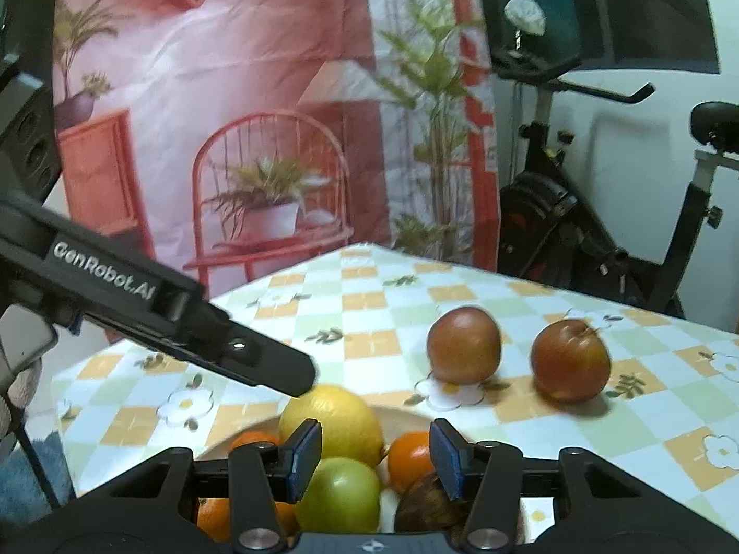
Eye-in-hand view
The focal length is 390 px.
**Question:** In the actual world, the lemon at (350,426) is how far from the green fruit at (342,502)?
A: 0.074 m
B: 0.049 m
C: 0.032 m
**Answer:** B

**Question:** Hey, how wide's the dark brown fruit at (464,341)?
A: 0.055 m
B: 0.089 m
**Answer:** A

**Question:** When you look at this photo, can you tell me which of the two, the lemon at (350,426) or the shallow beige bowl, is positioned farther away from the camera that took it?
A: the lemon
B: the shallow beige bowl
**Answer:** B

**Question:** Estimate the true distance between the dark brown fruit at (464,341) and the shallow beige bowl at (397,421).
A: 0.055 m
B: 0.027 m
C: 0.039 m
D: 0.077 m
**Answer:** D

